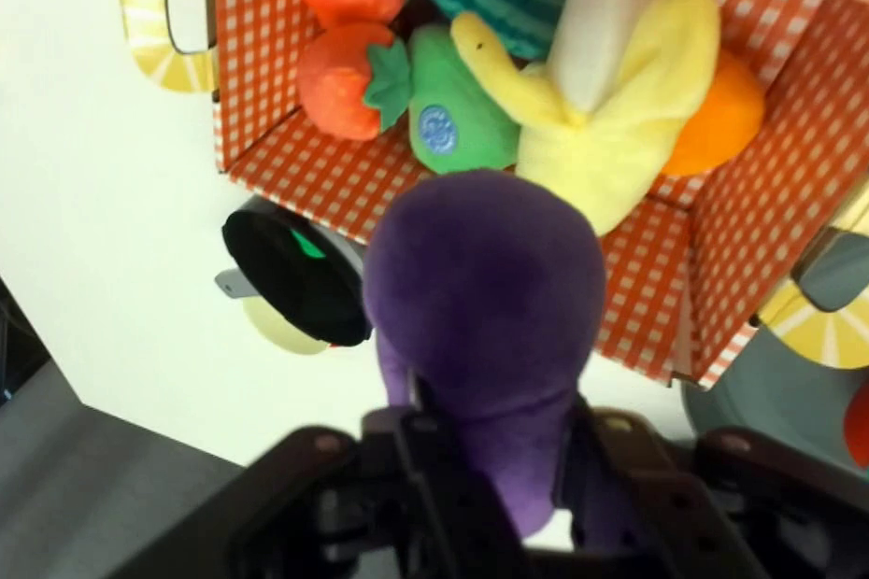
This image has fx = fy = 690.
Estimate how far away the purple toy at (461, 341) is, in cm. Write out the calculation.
Actual size ≈ 4.2 cm
Edge pixels: (368, 318), (581, 371)
Apparent size = sqrt((581 - 368)^2 + (371 - 318)^2) = 219 px
Distance from the camera = focal length * actual size / apparent size = 690 * 4.2 / 219 = 13.2 cm
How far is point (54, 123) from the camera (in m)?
0.60
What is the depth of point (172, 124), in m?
0.52
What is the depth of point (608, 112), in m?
0.24
